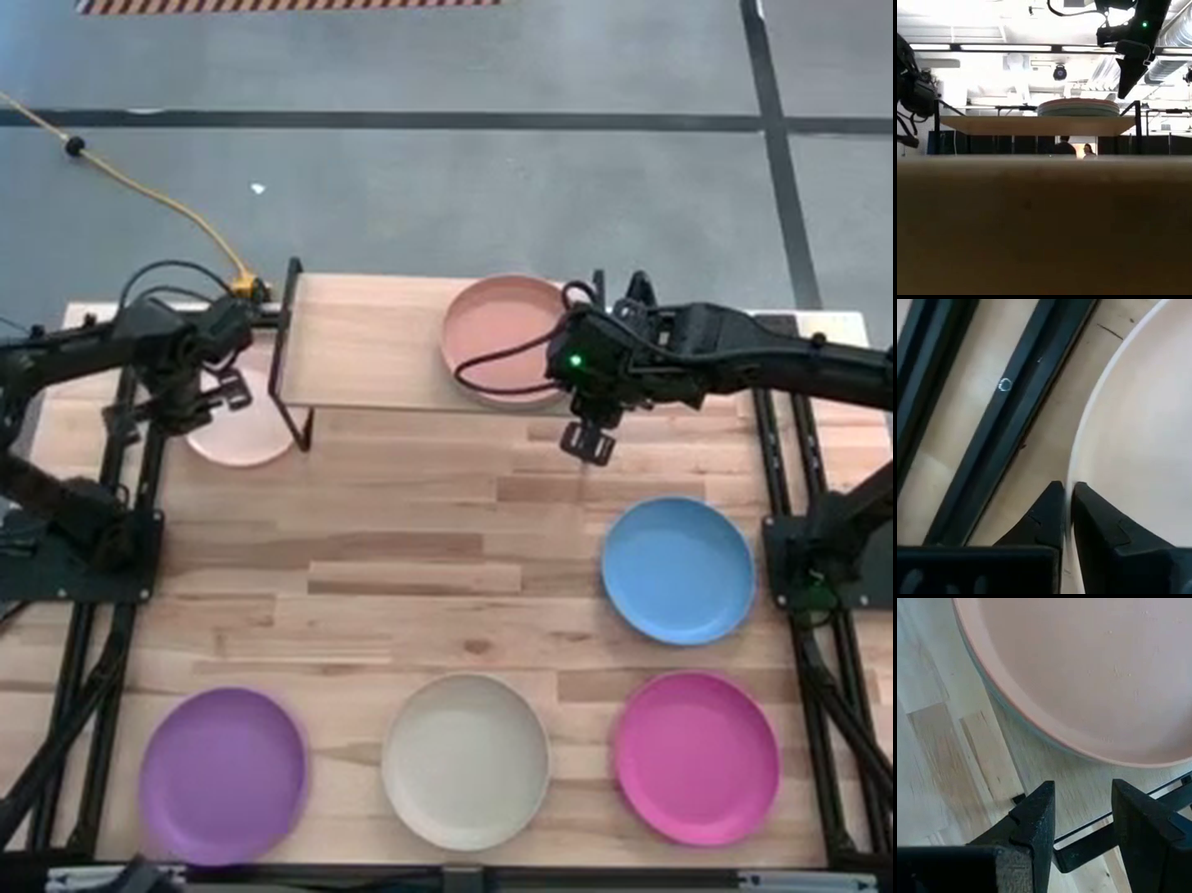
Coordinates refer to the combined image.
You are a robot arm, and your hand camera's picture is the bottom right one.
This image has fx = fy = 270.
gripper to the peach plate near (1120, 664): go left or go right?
right

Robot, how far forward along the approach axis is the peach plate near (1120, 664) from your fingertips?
about 0.062 metres

